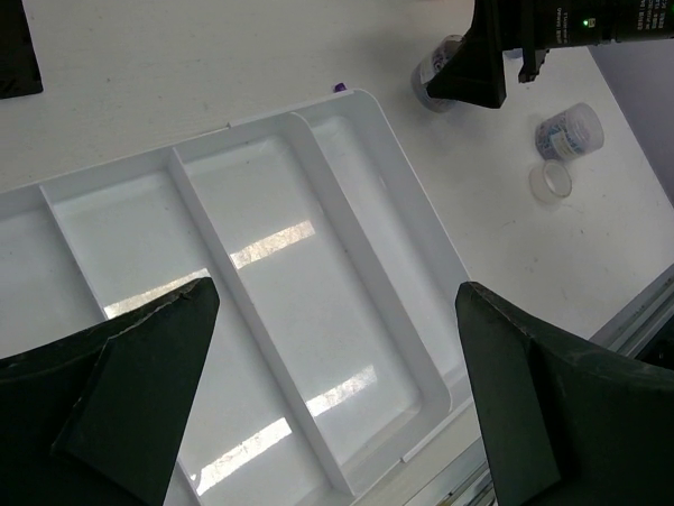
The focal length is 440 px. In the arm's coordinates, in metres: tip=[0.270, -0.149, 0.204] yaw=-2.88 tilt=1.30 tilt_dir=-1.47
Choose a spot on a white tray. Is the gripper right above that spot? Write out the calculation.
White tray: at (334, 374)
Where the gripper would land: (218, 351)
Error right in the picture ≈ 0.089 m
Error up in the picture ≈ -0.011 m
Picture right, in the arm's axes = (cos(yaw), sin(yaw)) = (cos(-2.88), sin(-2.88)) = (-0.966, -0.259)
Picture up, in the arm's axes = (-sin(yaw), cos(yaw)) = (0.259, -0.966)
Move = error right * picture right + error up * picture up = 0.089 * (-0.966, -0.259) + (-0.011) * (0.259, -0.966) = (-0.089, -0.012) m
Target = tip + move = (0.270, -0.149) + (-0.089, -0.012) = (0.181, -0.161) m
Length of the move = sqrt((-0.089)^2 + (-0.012)^2) = 0.090 m
Lined up (within 0.02 m)? 0.090 >= 0.02, so no
